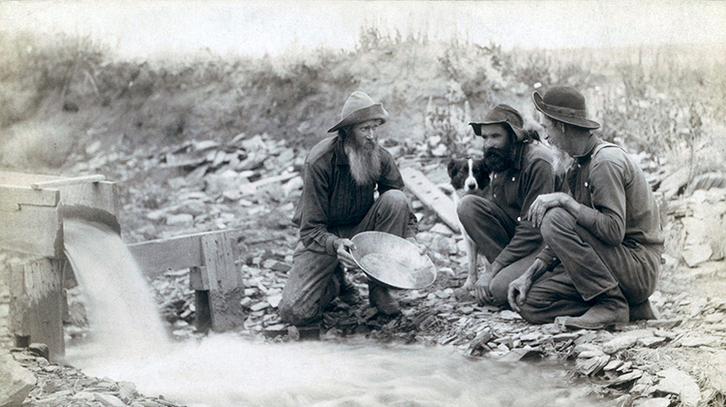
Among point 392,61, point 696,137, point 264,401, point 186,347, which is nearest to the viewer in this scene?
point 264,401

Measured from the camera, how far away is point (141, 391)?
168 inches

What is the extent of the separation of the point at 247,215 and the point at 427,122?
86.7 inches

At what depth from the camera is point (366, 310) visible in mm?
5453

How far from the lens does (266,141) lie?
27.7 feet

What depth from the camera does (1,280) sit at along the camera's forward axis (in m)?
4.42

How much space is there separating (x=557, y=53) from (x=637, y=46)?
0.98 m

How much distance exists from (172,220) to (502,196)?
3554 mm

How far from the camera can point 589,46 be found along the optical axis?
6.78 metres

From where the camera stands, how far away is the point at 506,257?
5293 millimetres

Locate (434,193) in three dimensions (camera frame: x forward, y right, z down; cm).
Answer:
(719, 69, -10)

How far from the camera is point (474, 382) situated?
14.4 ft

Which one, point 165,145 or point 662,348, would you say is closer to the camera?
point 662,348

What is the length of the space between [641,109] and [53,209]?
5484 millimetres

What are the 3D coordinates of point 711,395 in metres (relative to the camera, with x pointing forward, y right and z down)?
(4.07, 1.91, 1.05)

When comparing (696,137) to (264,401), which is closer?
(264,401)

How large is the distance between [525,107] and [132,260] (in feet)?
15.1

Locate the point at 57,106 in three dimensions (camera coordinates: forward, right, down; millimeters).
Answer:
(7945, -3264, -1040)

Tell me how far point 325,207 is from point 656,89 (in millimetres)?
3762

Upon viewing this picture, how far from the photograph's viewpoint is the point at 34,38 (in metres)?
6.16

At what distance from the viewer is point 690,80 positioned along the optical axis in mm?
6477

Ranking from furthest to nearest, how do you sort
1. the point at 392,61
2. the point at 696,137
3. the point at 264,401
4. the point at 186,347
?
the point at 392,61, the point at 696,137, the point at 186,347, the point at 264,401
